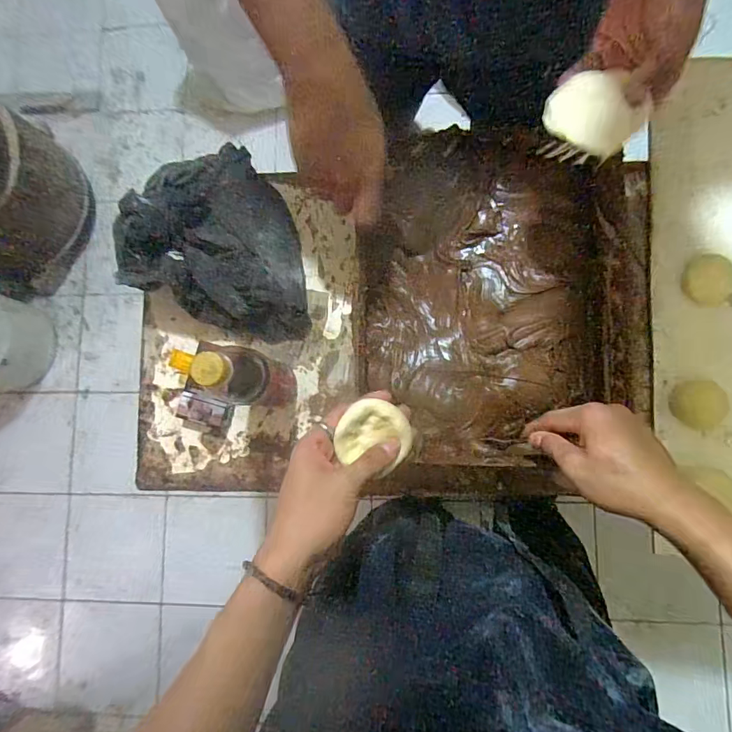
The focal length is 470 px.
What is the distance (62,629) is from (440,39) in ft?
6.00

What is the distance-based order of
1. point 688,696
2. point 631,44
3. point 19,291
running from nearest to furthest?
point 631,44, point 688,696, point 19,291

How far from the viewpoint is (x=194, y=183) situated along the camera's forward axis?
0.58 m

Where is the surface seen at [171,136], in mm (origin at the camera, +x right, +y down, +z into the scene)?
(-689, -813, 1663)

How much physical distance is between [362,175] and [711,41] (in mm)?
1927

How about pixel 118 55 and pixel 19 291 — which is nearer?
pixel 19 291

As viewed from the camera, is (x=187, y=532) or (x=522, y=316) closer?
(x=522, y=316)

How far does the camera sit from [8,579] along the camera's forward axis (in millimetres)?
1536

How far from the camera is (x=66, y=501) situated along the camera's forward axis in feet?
4.95

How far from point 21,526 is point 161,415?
1.38m

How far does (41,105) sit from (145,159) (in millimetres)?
424

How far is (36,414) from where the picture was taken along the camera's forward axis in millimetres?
1613

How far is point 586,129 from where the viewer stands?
0.39 metres

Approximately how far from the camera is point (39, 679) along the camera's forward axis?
146.9 cm

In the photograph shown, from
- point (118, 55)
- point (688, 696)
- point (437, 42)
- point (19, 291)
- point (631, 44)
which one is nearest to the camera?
point (631, 44)

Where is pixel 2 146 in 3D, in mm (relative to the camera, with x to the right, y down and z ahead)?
(-1011, -609, 1303)

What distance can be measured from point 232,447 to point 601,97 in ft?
1.69

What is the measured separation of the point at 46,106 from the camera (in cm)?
168.3

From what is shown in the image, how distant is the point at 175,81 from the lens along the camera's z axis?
1.68 meters

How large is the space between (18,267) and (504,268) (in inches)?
59.81

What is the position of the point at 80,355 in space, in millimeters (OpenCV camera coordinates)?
(-944, -35, 1547)

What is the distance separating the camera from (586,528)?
4.290 ft

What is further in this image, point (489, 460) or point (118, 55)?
point (118, 55)
